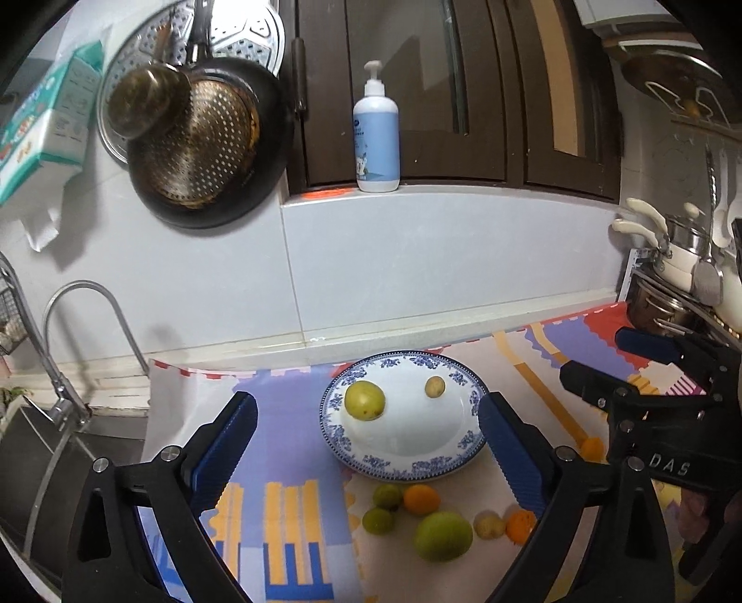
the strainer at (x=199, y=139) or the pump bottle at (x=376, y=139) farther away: The pump bottle.
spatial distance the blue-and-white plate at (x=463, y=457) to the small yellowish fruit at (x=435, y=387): 4.2 in.
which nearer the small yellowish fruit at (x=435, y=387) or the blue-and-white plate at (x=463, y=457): The blue-and-white plate.
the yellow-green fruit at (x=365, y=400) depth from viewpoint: 12.5 in.
